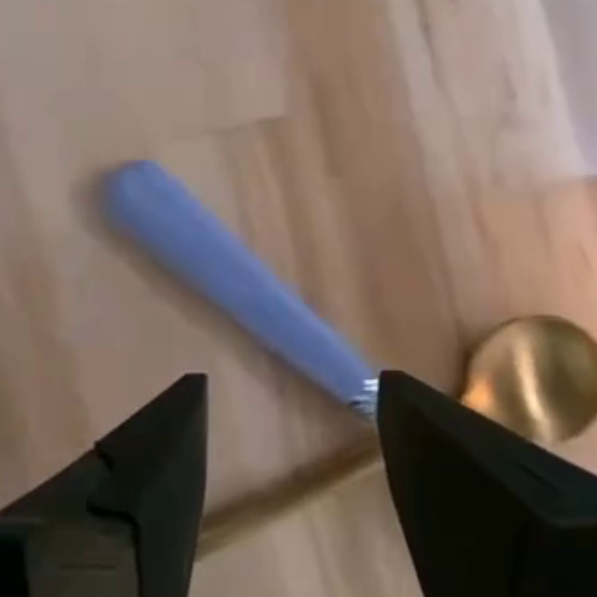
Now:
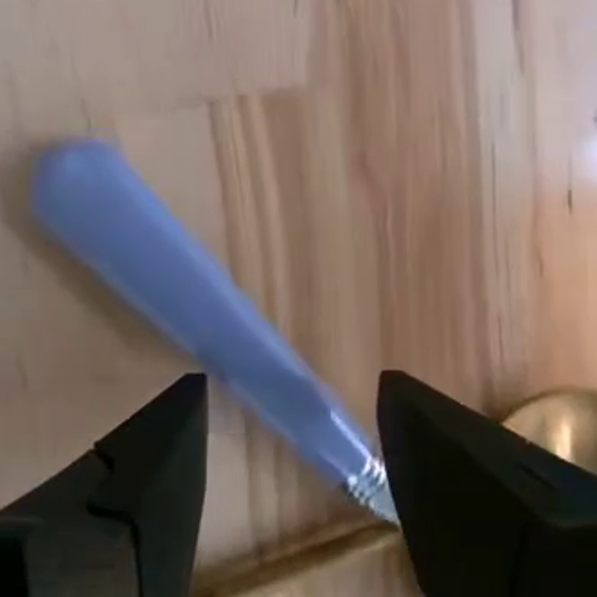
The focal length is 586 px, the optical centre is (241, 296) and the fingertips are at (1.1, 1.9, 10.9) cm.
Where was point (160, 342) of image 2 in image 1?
[204, 305]
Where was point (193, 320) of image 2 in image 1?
[226, 285]
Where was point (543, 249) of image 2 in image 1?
[483, 213]
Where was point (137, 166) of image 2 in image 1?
[175, 175]
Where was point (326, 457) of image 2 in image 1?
[338, 379]
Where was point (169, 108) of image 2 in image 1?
[194, 137]
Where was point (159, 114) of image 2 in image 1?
[186, 141]
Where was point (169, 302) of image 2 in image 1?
[208, 270]
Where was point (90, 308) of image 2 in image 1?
[151, 284]
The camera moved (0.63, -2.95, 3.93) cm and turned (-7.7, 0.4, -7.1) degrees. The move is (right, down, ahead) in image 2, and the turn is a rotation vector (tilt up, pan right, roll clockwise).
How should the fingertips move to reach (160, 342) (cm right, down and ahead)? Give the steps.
Match in image 1: (204, 305)
Lens distortion: small
Without the rotation = (204, 305) rotated by (7.7, -0.4, 7.1) degrees = (204, 221)
Parallax in y = 221 − 342 = -121 px
Pixels from centre = 221 − 296 = -75 px
Depth = (focal length × move down − pixels from centre × move ahead) / parallax = (586 × (-2.95) − (-75) × 3.93) / (-121) = (-1728.7 − (-294.75)) / (-121) = -1433.95 / (-121) = 11.9 cm
Right of the camera = (x − centre x) × depth / focal length = (160 − 241) × 11.9 / 586 = -1.6 cm
Down from the camera = (y − centre y) × depth / focal length = (342 − 296) × 11.9 / 586 = 0.9 cm
Offset = (right, down, depth) − fingertips = (-1.6, 0.9, 11.9) − (1.1, 1.9, 10.9) = (-2.7, -1.0, 1.0) cm
Between the fingers? maybe
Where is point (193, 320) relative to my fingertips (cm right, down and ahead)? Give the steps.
Match in image 1: (226, 285)
Lens distortion: small
Without the rotation = (226, 285) rotated by (7.7, -0.4, 7.1) degrees = (228, 204)
Parallax in y = 204 − 320 = -116 px
Pixels from centre = 204 − 296 = -92 px
Depth = (focal length × move down − pixels from centre × move ahead) / parallax = (586 × (-2.95) − (-92) × 3.93) / (-116) = (-1728.7 − (-361.56)) / (-116) = -1367.14 / (-116) = 11.8 cm
Right of the camera = (x − centre x) × depth / focal length = (193 − 241) × 11.8 / 586 = -1.0 cm
Down from the camera = (y − centre y) × depth / focal length = (320 − 296) × 11.8 / 586 = 0.5 cm
Offset = (right, down, depth) − fingertips = (-1.0, 0.5, 11.8) − (1.1, 1.9, 10.9) = (-2.1, -1.4, 0.9) cm
Between the fingers? maybe
